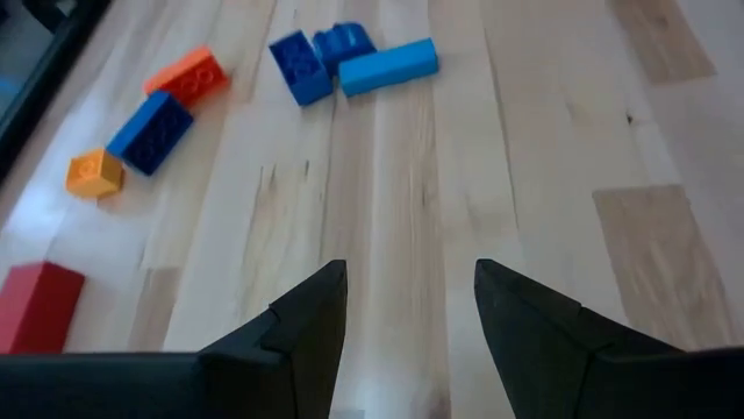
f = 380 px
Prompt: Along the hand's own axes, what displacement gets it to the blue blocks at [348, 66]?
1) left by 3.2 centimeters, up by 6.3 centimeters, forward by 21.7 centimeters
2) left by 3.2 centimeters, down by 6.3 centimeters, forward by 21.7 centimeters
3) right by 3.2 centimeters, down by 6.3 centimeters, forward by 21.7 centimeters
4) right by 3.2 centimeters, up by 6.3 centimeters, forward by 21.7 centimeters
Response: 1

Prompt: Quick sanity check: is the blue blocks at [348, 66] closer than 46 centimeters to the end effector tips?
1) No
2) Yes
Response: 2

